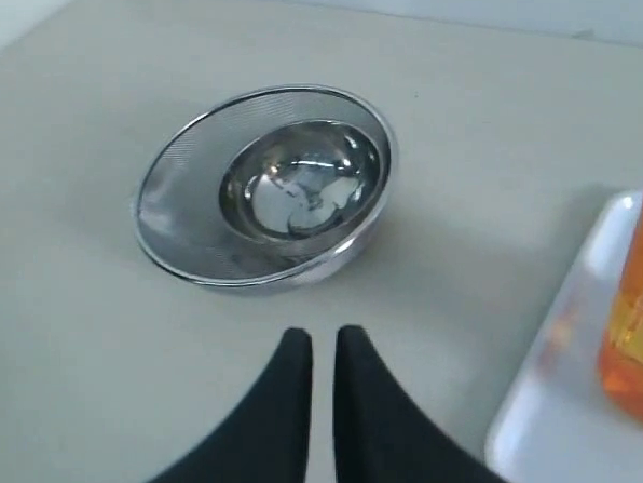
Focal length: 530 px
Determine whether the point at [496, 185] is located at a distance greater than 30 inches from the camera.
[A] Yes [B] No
[B]
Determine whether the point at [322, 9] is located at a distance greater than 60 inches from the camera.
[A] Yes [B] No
[B]
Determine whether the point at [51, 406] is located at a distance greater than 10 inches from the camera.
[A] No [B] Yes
[B]
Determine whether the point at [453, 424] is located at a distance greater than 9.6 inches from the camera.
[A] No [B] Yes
[B]
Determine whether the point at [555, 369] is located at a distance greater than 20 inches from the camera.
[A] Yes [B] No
[B]
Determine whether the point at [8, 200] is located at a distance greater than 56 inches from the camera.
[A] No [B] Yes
[A]
